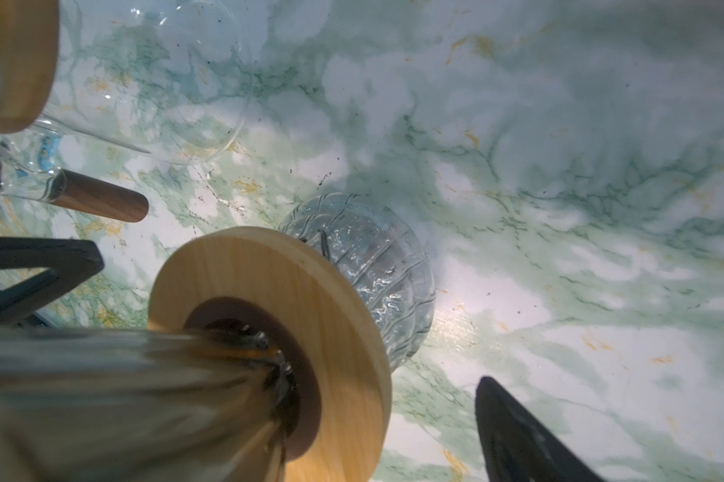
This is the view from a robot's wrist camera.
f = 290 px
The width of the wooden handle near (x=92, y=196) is 0.020 m.
